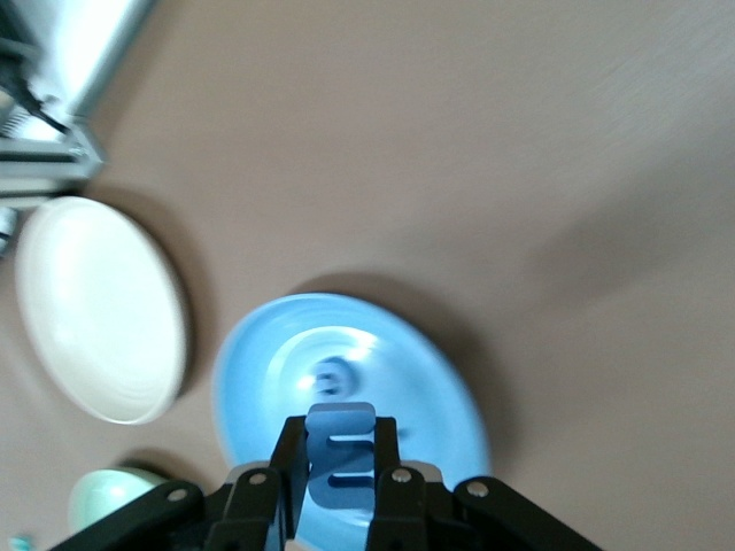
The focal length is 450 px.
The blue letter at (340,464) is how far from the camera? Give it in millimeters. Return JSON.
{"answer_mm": 142}
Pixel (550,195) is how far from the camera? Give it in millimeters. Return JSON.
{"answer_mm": 217}
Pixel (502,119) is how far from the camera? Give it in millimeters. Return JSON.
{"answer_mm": 218}
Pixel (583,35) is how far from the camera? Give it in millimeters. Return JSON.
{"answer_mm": 196}
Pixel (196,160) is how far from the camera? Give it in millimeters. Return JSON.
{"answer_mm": 297}
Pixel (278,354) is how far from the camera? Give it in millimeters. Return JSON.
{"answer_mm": 298}
